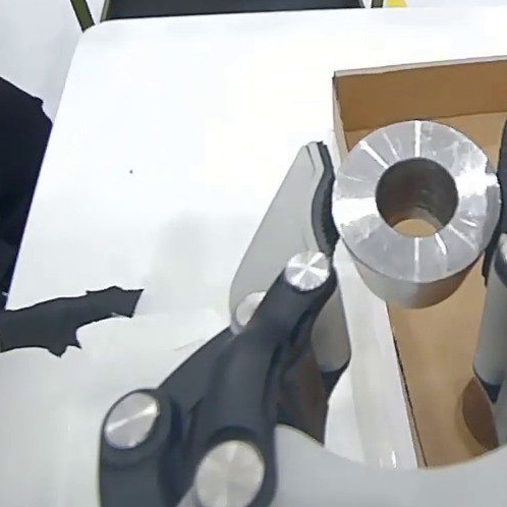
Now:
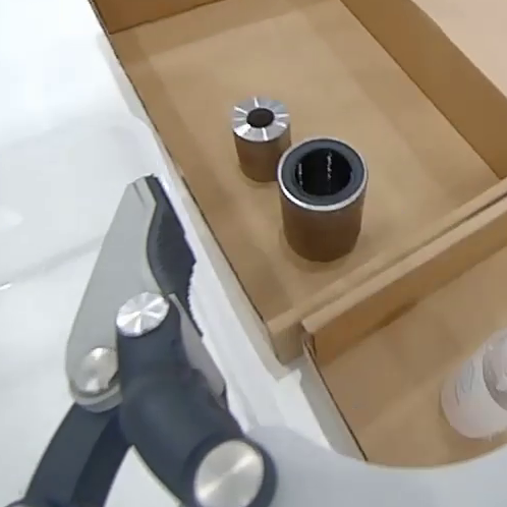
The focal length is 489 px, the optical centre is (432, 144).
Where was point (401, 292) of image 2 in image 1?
out of view
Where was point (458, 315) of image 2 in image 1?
out of view
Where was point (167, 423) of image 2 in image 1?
on the gripper
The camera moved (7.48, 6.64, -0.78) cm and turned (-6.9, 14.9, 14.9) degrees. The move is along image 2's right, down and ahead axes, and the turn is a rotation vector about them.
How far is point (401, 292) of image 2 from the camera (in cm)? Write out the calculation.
Same point in image 1: out of view, so can't triangulate
Depth by eye ≈ 27.9 cm
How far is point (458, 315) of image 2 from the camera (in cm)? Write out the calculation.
Same point in image 1: out of view, so can't triangulate
Depth by eye ≈ 31.4 cm
